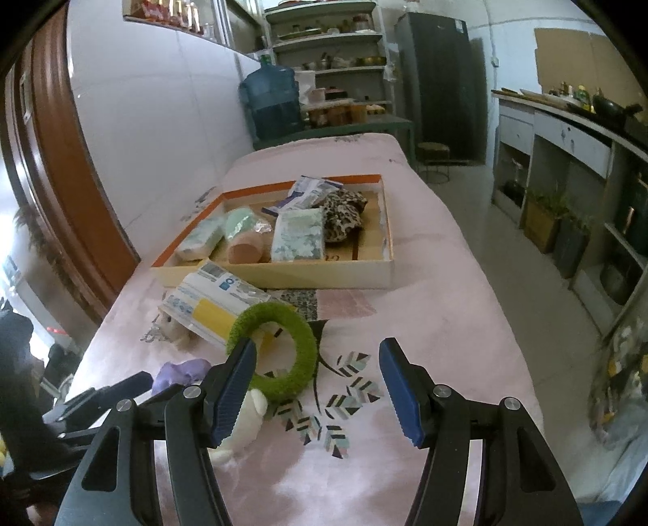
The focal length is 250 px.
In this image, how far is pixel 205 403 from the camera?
0.069 m

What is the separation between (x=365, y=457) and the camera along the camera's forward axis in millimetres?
127

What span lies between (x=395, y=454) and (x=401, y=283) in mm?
159

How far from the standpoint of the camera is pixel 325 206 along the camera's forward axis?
322 mm

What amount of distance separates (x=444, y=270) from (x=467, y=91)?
234.3 centimetres

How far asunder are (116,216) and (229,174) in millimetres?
420

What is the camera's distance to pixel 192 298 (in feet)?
0.664

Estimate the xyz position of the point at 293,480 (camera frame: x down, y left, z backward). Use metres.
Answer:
(0.131, 0.017, -0.120)

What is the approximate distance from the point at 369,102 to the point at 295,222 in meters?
2.182

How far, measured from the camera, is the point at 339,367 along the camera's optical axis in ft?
0.601

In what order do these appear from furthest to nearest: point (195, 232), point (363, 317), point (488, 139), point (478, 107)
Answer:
point (488, 139), point (478, 107), point (195, 232), point (363, 317)

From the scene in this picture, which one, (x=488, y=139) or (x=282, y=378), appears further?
(x=488, y=139)

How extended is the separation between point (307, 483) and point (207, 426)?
10.5 centimetres

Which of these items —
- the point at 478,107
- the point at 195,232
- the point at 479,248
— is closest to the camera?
the point at 195,232

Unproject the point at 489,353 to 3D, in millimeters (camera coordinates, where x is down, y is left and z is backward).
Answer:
(62, -137, -160)

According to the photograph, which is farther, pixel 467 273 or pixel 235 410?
pixel 467 273

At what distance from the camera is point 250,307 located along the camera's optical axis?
0.631 ft

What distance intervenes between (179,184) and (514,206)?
5.248 ft

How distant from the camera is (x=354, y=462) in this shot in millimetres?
125

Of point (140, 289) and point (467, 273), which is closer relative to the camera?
point (467, 273)

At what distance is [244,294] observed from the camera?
22.1 centimetres

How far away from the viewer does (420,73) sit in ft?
4.649

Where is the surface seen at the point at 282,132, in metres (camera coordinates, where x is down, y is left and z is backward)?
(-0.744, 0.194, -1.122)
